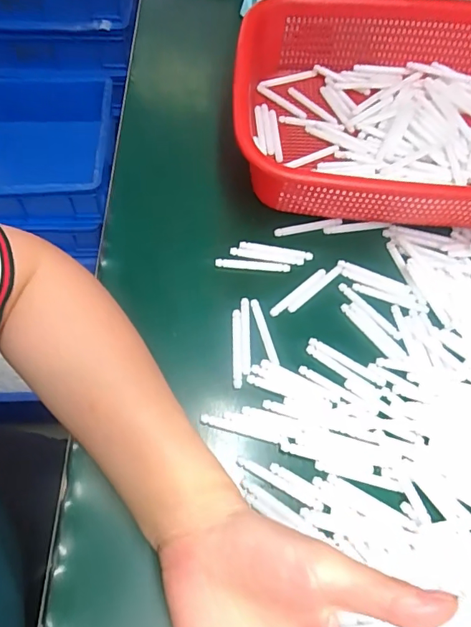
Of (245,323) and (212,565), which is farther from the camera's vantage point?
(245,323)

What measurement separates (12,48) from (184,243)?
30.74 inches

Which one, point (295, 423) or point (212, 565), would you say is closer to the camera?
point (212, 565)

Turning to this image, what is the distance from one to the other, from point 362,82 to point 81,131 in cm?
75.1

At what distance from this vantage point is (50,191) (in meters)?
0.785

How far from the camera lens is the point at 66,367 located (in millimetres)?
273

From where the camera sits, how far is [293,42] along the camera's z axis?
42.9 cm

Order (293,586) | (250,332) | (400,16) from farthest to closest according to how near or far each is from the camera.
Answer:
(400,16) > (250,332) > (293,586)

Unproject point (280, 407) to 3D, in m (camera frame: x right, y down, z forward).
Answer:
(0.029, 0.063, 0.328)

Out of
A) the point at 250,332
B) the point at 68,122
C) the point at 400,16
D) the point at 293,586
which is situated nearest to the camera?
the point at 293,586

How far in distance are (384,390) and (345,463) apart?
0.195 ft

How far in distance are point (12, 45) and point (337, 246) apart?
84.6 cm

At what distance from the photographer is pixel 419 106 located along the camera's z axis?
0.426 metres

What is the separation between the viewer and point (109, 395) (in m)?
0.262

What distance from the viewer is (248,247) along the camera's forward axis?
1.248 ft

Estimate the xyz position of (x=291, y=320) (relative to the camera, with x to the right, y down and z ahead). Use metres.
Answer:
(0.040, 0.005, 0.360)

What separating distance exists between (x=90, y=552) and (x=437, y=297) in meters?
0.305

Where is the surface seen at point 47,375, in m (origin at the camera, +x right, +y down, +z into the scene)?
(-0.116, 0.037, 0.279)

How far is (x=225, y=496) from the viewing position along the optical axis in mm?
248

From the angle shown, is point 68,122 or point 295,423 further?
point 68,122

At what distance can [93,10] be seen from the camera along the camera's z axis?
31.93 inches

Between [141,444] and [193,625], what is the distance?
0.284ft

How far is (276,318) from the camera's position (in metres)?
0.359
